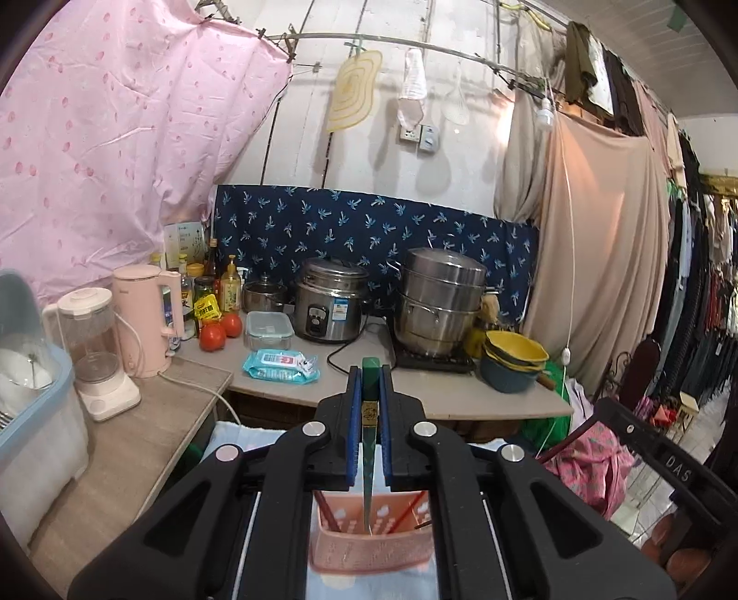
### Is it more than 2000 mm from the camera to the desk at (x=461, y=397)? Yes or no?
no

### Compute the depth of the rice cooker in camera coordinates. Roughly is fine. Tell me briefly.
Looks like 902 mm.

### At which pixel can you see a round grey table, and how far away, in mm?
I don't see a round grey table.

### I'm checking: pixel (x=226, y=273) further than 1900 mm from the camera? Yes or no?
no

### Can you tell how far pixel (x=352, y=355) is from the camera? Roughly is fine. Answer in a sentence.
The camera is 915 mm from pixel (x=352, y=355).

